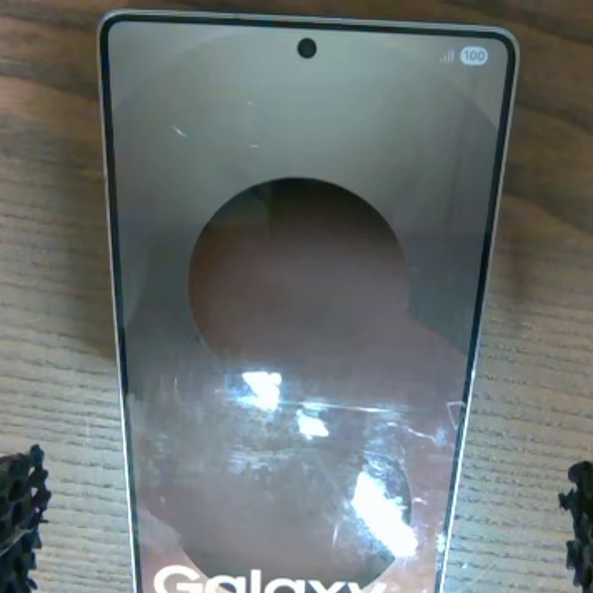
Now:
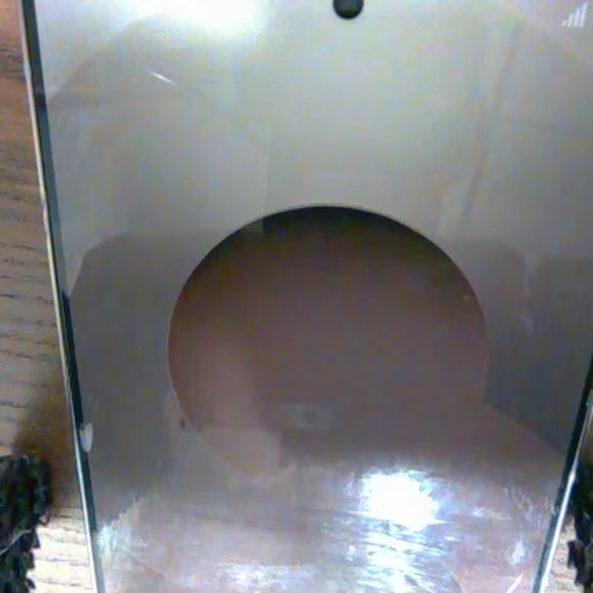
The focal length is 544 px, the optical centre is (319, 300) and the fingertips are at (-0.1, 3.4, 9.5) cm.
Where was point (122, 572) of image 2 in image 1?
[148, 459]
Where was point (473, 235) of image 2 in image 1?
[394, 199]
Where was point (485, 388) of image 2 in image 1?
[407, 306]
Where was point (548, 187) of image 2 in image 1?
[445, 169]
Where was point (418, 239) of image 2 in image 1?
[359, 201]
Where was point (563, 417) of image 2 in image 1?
[463, 327]
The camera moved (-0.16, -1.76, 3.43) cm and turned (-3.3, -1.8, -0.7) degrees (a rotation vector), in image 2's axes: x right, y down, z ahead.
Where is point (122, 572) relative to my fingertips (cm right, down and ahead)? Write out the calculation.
In image 1: (148, 459)
Lens distortion: small
Corrected for the turn = (148, 459) rotated by (3.3, 1.8, 0.7) degrees = (167, 422)
Disparity in y = 422 − 572 = -150 px
Pixels from centre = 422 − 300 = 122 px
Depth = (focal length × move down − pixels from centre × move ahead) ÷ disparity = (544 × (-1.76) − 122 × 3.43) ÷ (-150) = (-957.44 − 418.46) ÷ (-150) = -1375.9 ÷ (-150) = 9.2 cm
Right of the camera = (x − centre x) × depth ÷ focal length = (122 − 319) × 9.2 ÷ 544 = -3.3 cm
Down from the camera = (y − centre y) × depth ÷ focal length = (572 − 300) × 9.2 ÷ 544 = 4.6 cm
From the fingertips = (right, down, depth) − fingertips = (-3.3, 4.6, 9.2) − (-0.1, 3.4, 9.5) = (-3.2, 1.2, -0.3) cm
Between the fingers? maybe
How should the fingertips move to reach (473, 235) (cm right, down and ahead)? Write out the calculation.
In image 1: (394, 199)
Lens distortion: small
Corrected for the turn = (394, 199) rotated by (3.3, 1.8, 0.7) degrees = (414, 167)
Disparity in y = 167 − 235 = -68 px
Pixels from centre = 167 − 300 = -133 px
Depth = (focal length × move down − pixels from centre × move ahead) ÷ disparity = (544 × (-1.76) − (-133) × 3.43) ÷ (-68) = (-957.44 − (-456.19)) ÷ (-68) = -501.25 ÷ (-68) = 7.4 cm
Right of the camera = (x − centre x) × depth ÷ focal length = (473 − 319) × 7.4 ÷ 544 = 2.1 cm
Down from the camera = (y − centre y) × depth ÷ focal length = (235 − 300) × 7.4 ÷ 544 = -0.9 cm
From the fingertips = (right, down, depth) − fingertips = (2.1, -0.9, 7.4) − (-0.1, 3.4, 9.5) = (2.2, -4.3, -2.1) cm
Between the fingers? no
